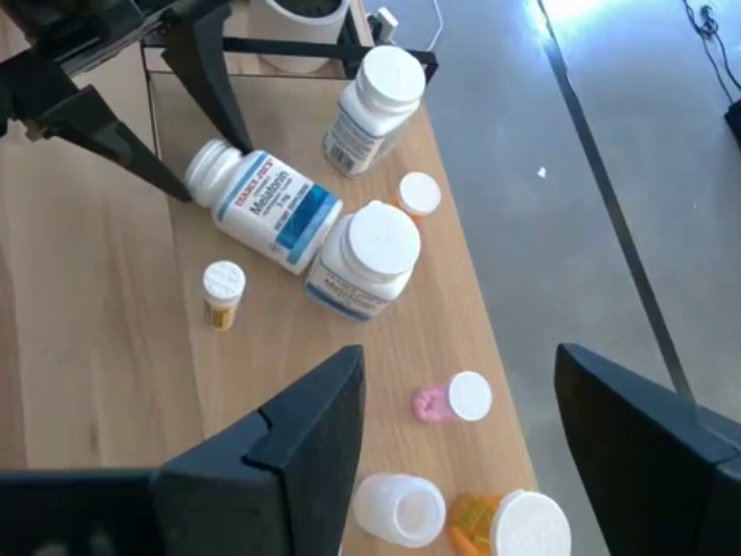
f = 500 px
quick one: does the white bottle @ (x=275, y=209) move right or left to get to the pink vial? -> right
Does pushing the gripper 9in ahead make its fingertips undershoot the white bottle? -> no
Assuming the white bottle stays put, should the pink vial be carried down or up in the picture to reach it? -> up
